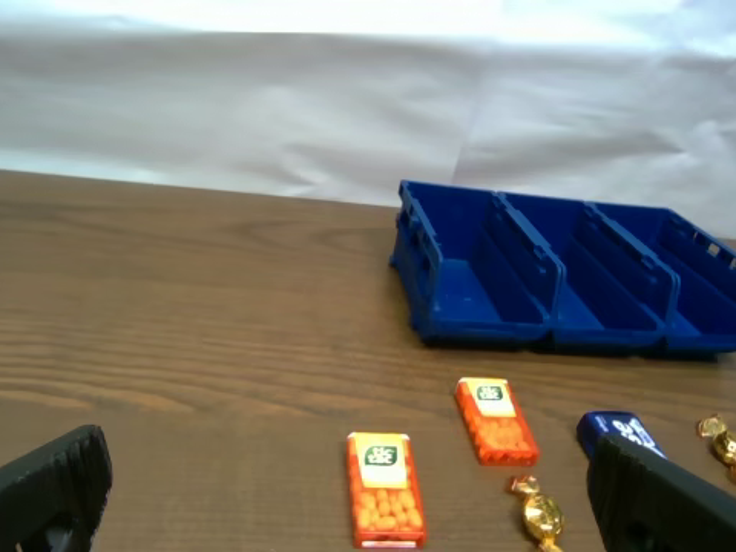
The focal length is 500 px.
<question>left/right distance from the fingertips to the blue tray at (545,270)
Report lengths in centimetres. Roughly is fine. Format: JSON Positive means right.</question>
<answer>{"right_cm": 14}</answer>
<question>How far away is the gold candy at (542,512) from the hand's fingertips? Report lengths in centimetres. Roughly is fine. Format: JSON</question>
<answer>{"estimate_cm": 23}</answer>
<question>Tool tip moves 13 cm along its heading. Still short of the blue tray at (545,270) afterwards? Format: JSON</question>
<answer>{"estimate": true}</answer>
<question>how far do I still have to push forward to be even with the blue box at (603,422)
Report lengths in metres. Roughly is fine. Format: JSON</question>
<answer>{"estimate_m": 0.19}</answer>
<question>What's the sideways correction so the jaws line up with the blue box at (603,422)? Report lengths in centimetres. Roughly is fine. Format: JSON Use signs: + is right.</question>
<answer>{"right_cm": 16}</answer>
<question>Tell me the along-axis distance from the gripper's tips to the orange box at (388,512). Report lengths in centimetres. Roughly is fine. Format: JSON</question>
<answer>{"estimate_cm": 11}</answer>
